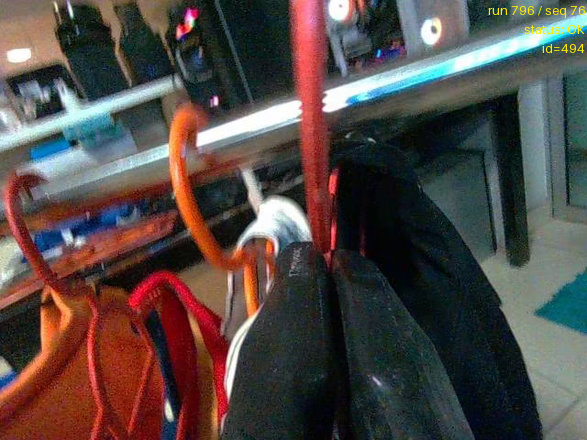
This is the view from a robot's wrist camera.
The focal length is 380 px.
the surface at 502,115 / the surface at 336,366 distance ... 109.0 centimeters.
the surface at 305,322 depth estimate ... 6.5 centimeters.
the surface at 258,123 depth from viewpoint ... 12.7 centimeters.
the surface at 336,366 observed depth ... 6.1 centimeters.
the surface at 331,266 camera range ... 8.5 centimeters.
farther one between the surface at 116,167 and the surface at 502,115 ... The surface at 502,115.
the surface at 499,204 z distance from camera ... 110.6 centimeters.
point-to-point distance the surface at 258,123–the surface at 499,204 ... 116.0 centimeters.
